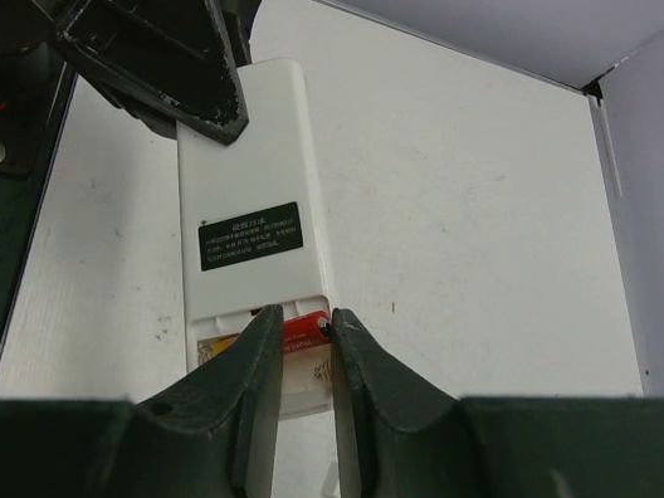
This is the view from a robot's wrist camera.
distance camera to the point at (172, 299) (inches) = 17.1
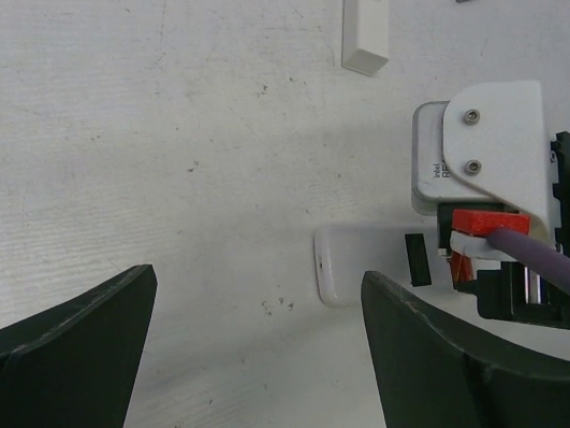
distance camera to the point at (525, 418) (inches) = 2.1
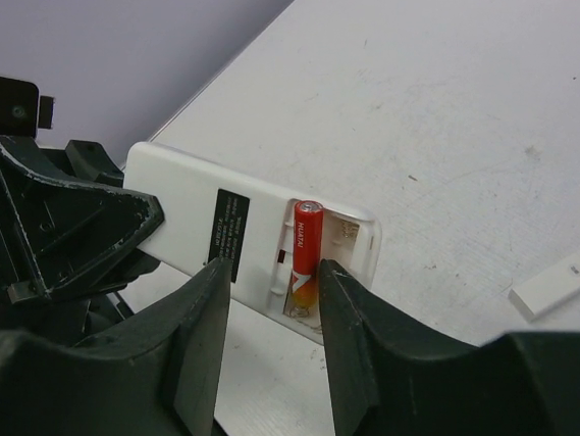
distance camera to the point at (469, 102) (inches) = 19.7
